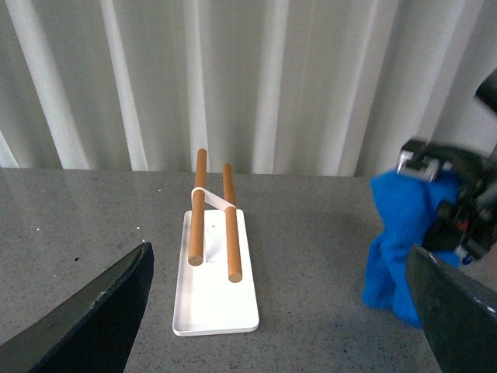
Question: Suppose you drive the end effector forward by 0.1 m. Would you still come up short of the blue towel @ column 406, row 200? Answer in JSON.
Answer: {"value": true}

Question: Quick one: lateral offset from the jaws to the blue towel @ column 406, row 200? I need it in m. Answer in JSON. Use signs: + is right.
Answer: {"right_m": 0.144}

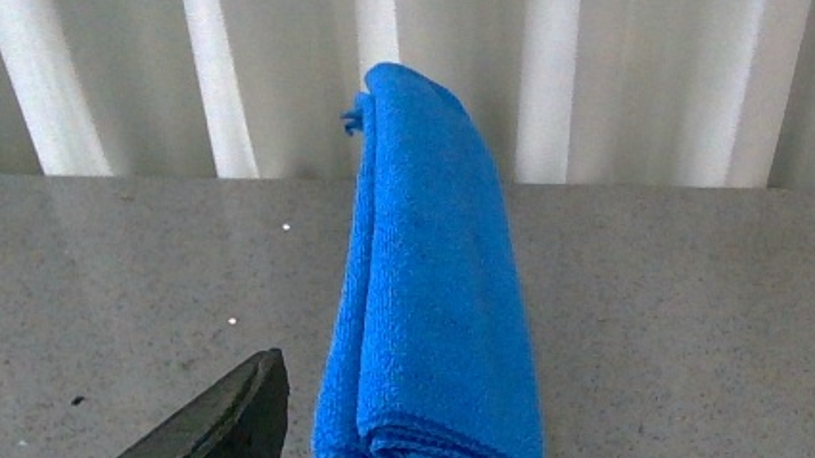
Question: Suppose you drive the end effector forward by 0.05 m. Would you still come up short of the blue towel @ column 430, row 430? Answer in JSON.
Answer: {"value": true}

Question: Quick one: lateral offset from the jaws to the blue towel @ column 430, row 430? I need it in m. Answer in JSON. Count right as positive.
Answer: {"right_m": -0.039}

